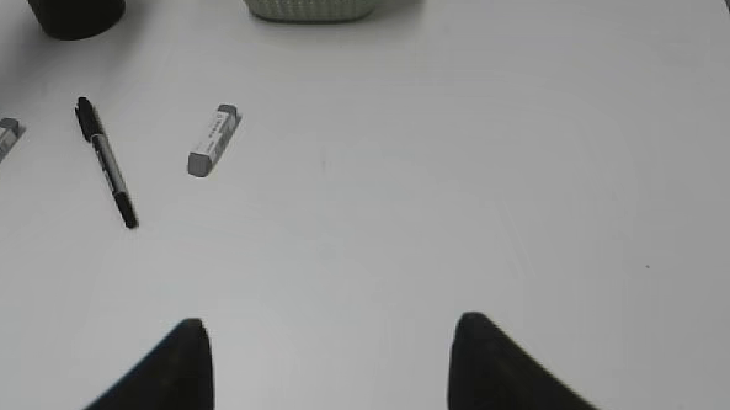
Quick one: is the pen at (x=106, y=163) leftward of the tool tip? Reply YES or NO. YES
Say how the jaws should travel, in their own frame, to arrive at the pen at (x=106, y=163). 15.8 cm left / 6.0 cm down / 32.9 cm forward
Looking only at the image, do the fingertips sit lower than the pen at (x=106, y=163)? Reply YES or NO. YES
